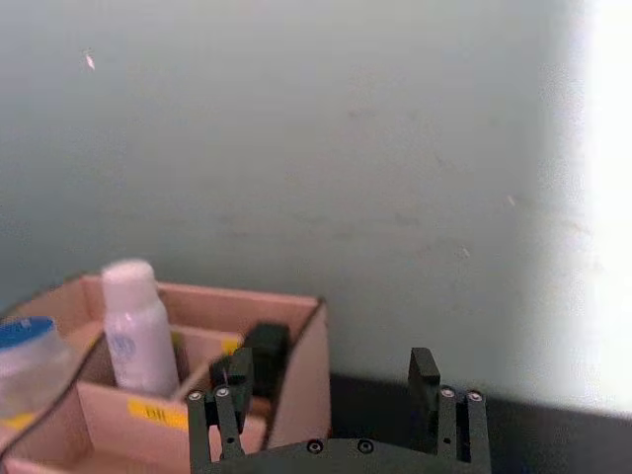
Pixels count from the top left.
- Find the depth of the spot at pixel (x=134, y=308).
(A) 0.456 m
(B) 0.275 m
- (B)
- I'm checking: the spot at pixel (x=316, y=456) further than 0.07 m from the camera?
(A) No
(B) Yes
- (B)
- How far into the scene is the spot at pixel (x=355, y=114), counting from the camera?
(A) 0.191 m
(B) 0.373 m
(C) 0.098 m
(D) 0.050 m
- (B)
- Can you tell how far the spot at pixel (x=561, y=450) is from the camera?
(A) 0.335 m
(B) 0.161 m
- (A)
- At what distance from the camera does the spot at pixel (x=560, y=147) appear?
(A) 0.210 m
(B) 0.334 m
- (B)
